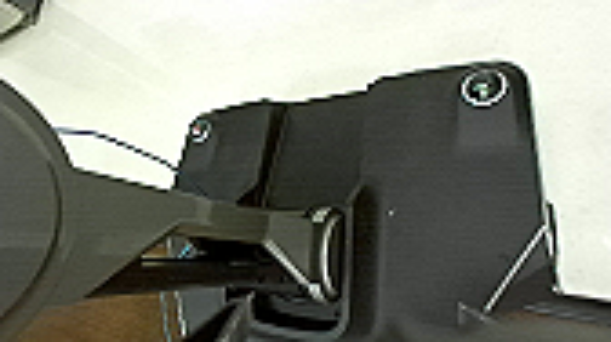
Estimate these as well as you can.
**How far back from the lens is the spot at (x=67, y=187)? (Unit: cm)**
17.1 cm

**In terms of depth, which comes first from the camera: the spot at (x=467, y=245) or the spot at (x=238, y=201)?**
the spot at (x=467, y=245)

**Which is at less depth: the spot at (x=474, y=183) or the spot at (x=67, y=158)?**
the spot at (x=67, y=158)

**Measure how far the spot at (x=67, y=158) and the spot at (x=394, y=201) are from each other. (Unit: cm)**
37.8 cm

